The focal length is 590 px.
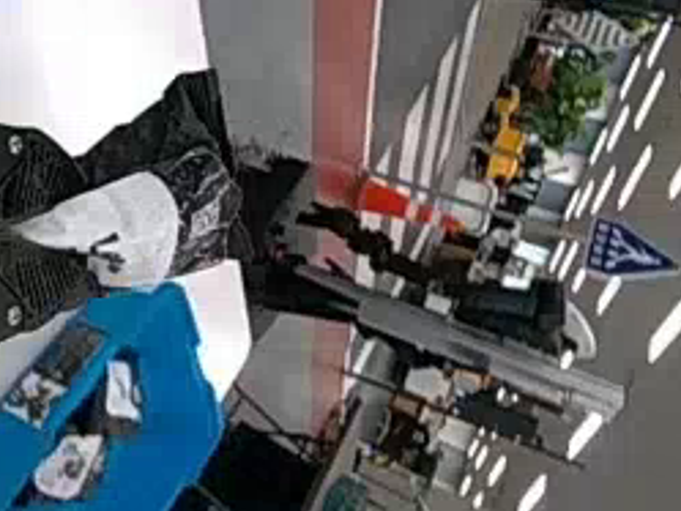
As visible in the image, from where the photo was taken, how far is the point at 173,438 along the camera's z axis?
697 millimetres

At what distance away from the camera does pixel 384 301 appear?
2126 millimetres

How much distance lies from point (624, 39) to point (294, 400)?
30.536ft

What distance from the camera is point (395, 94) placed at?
14.495 feet

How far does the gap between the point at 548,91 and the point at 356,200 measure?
790.6 cm

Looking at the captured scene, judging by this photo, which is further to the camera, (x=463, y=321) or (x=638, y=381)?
(x=638, y=381)

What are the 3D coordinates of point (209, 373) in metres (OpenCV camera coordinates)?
(-0.185, 0.165, 0.823)

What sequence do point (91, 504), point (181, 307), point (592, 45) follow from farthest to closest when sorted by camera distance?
point (592, 45)
point (91, 504)
point (181, 307)

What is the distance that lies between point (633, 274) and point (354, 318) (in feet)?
7.08

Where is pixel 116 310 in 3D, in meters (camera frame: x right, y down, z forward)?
(-0.188, 0.046, 0.482)

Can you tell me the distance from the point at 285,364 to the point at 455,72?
3828mm

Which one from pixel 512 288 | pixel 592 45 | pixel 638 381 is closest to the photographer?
pixel 512 288

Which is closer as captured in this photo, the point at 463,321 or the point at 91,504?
the point at 91,504

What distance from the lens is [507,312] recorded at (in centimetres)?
190.4

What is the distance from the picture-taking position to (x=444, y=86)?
594.6 centimetres

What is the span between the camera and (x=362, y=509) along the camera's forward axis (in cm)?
263.8

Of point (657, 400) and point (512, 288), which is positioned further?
point (657, 400)

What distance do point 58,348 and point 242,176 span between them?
5.715ft

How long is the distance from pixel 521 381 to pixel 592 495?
4.81 m

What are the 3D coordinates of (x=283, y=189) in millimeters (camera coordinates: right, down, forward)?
(-208, -236, 2099)

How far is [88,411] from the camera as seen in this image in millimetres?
494

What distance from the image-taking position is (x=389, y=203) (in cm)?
427.3

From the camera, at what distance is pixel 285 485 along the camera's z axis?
2776mm
